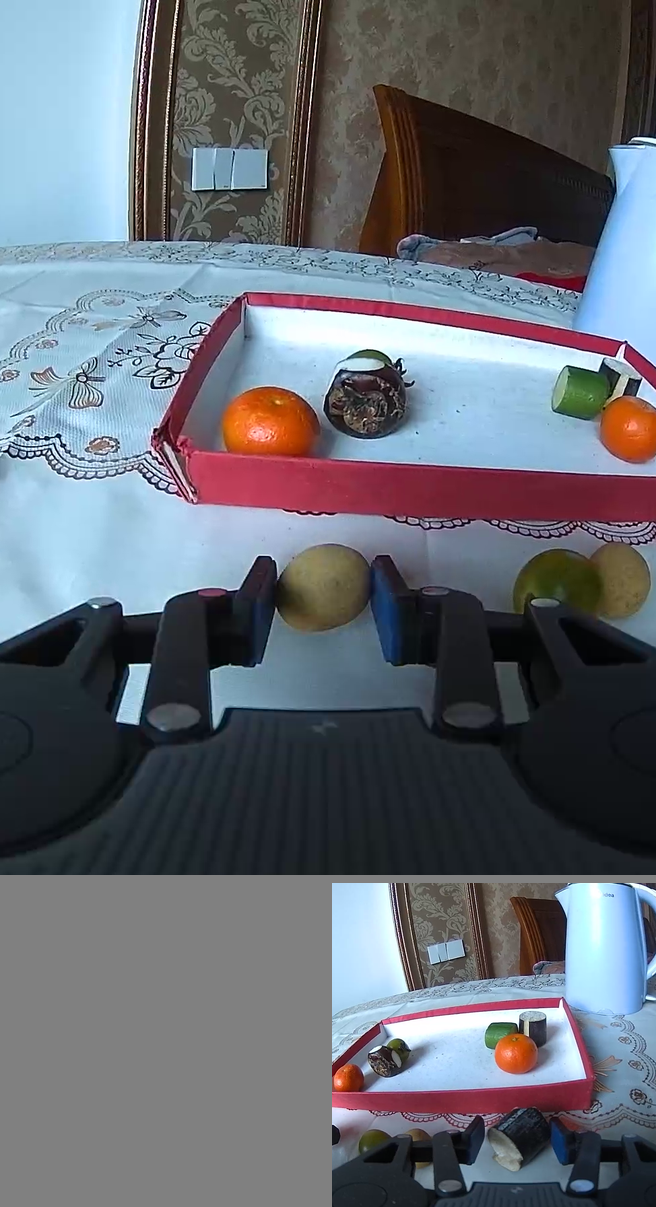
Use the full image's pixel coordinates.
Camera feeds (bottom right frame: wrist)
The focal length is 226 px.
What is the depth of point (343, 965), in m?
0.758
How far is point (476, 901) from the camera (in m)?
0.899
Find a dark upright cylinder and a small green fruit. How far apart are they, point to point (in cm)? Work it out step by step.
Dark upright cylinder: at (532, 1028), depth ≈ 25.8 cm
Small green fruit: at (398, 1047), depth ≈ 26.6 cm
Offset across the image ≈ 17.3 cm
Depth offset = 26.6 − 25.8 = 0.8 cm
Distance = √(offset across the image² + depth offset²) = √(17.3² + 0.8²) = 17.3 cm
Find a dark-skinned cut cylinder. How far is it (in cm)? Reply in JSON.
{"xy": [523, 1138], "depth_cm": 12.2}
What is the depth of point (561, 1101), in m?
0.178
